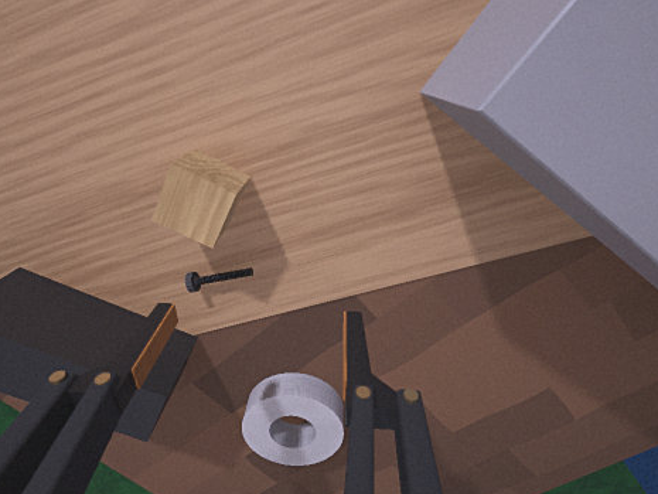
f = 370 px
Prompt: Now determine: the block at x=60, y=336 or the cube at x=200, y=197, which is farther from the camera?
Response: The block.

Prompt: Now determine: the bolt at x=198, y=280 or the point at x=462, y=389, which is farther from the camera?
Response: The point at x=462, y=389.

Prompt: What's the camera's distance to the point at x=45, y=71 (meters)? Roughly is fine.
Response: Approx. 0.17 meters.

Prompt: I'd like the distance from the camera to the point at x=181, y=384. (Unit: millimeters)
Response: Approx. 264 millimeters.

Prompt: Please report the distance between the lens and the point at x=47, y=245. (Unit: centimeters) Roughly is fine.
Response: Approx. 22 centimeters.

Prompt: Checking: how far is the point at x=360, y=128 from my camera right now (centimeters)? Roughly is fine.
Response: Approx. 18 centimeters.

